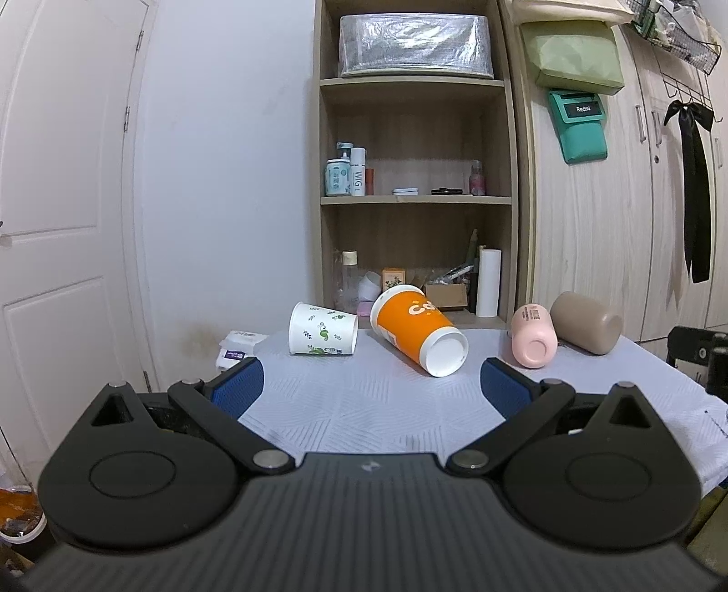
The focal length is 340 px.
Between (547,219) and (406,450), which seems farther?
(547,219)

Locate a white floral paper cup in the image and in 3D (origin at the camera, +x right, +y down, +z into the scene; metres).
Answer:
[321, 336], at (-0.060, 0.065, 0.431)

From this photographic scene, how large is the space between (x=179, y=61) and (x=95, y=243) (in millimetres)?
837

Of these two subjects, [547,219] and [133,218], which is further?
[133,218]

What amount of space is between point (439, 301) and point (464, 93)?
0.59 metres

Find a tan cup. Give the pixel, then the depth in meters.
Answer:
[585,322], 0.418 meters

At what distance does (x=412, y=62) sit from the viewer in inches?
27.50

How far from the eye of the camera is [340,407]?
1.076 feet

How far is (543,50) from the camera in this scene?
54.9cm

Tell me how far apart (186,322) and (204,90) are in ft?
3.18

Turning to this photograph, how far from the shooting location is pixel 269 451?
6.3 cm

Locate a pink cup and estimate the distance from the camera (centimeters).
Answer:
[533,336], 38.3 centimeters

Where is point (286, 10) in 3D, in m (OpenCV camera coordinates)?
(-0.328, -1.106, 1.002)

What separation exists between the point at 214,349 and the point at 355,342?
40.67 inches

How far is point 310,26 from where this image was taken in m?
1.02

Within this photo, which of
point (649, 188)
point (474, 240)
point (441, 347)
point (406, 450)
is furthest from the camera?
point (474, 240)

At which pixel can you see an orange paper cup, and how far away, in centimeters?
(417, 329), 40.7 centimeters

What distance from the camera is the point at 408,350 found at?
1.359 ft

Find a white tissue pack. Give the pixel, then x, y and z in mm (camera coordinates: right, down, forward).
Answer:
[239, 347], at (-399, 191, 989)

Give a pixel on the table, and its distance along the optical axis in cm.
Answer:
[364, 401], 34.1 cm

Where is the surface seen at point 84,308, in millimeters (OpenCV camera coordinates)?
(-998, 82, 879)

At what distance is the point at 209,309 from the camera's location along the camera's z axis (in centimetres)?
126.6

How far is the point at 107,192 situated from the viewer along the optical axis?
3.204 feet
